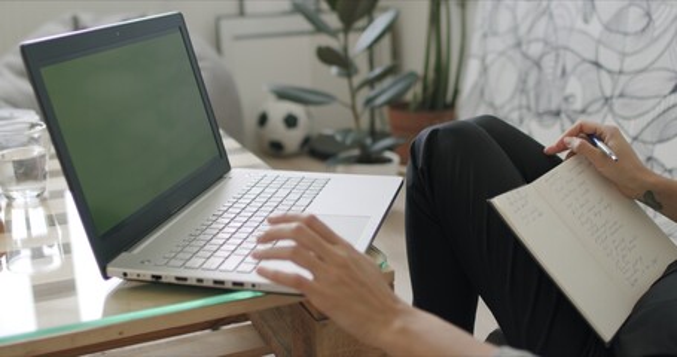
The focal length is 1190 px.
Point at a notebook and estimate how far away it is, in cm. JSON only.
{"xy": [173, 162], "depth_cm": 154.4}
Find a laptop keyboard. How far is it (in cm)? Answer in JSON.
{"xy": [241, 223], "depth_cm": 147.9}
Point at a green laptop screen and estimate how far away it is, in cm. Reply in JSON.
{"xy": [130, 124], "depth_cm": 146.8}
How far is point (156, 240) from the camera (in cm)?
142.6
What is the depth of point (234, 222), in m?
1.484
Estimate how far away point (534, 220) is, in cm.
147.7
